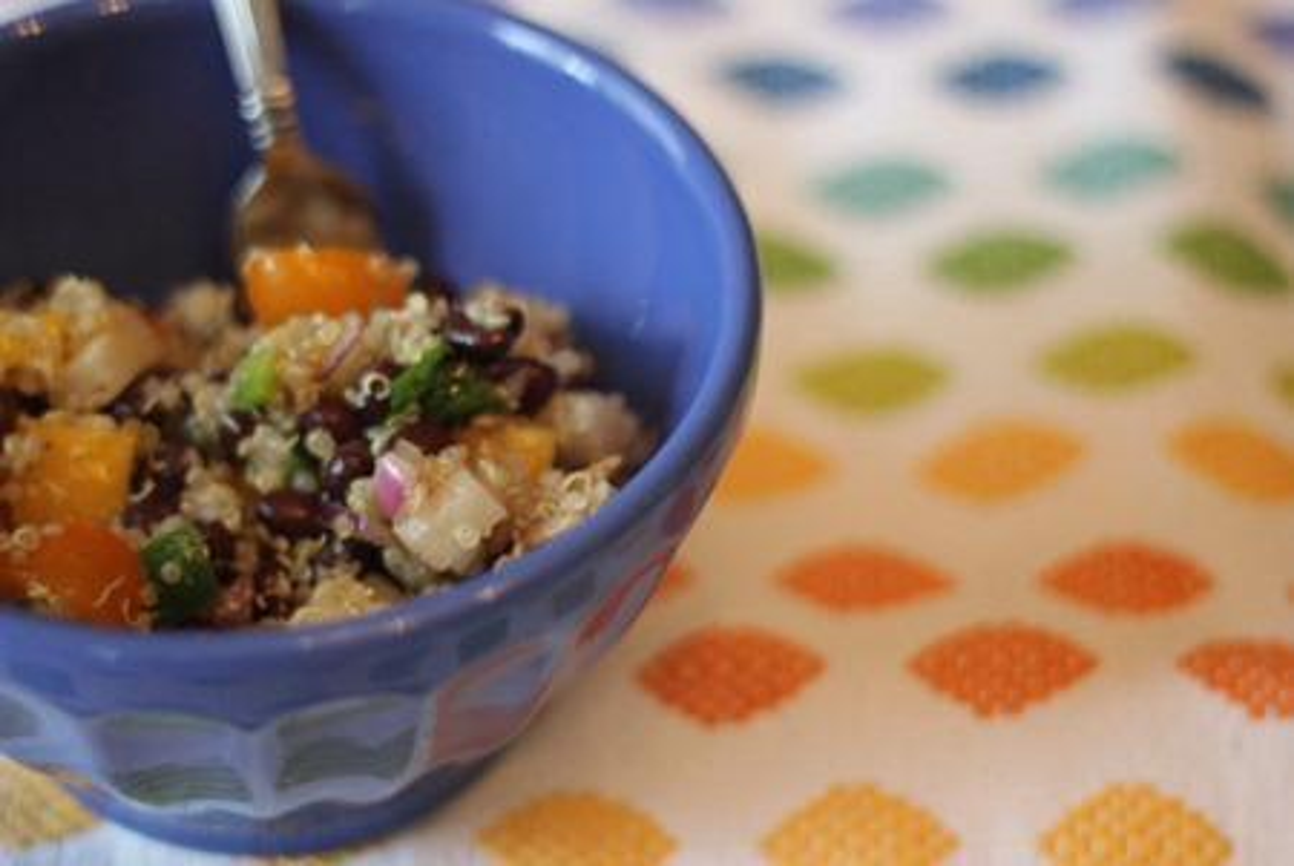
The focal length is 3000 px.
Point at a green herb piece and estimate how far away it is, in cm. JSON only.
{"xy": [444, 389], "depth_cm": 39.8}
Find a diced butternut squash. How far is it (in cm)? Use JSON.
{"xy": [323, 283], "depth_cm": 42.4}
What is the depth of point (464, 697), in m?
0.362
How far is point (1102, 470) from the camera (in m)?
0.439
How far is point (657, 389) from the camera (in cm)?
41.8
